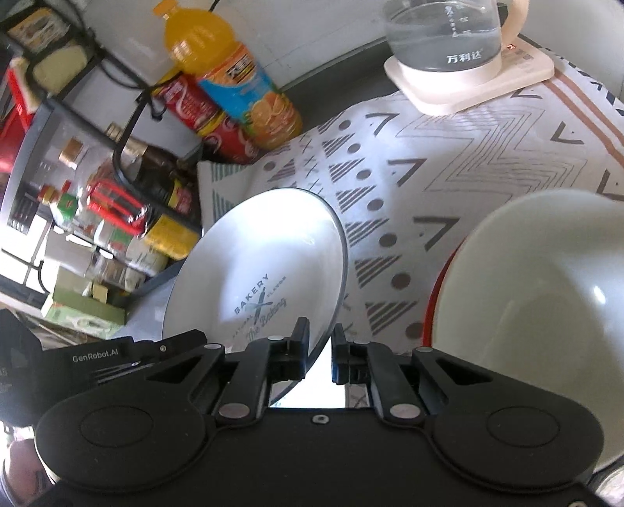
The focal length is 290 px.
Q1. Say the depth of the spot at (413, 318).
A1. 9.4 in.

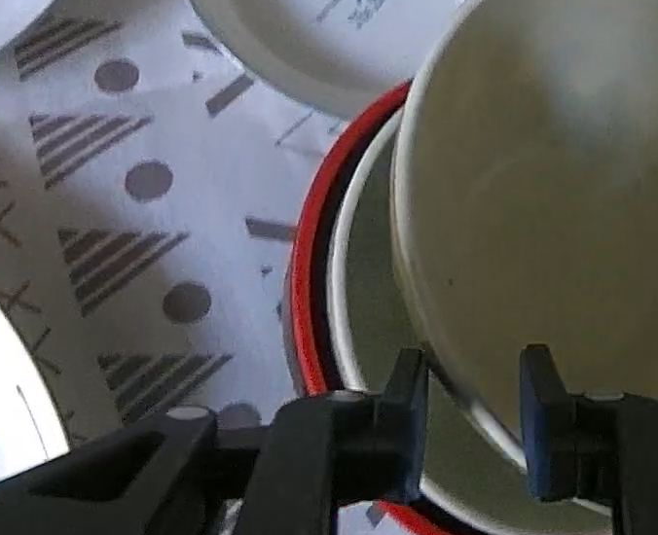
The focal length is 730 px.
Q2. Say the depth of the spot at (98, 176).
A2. 10.3 in.

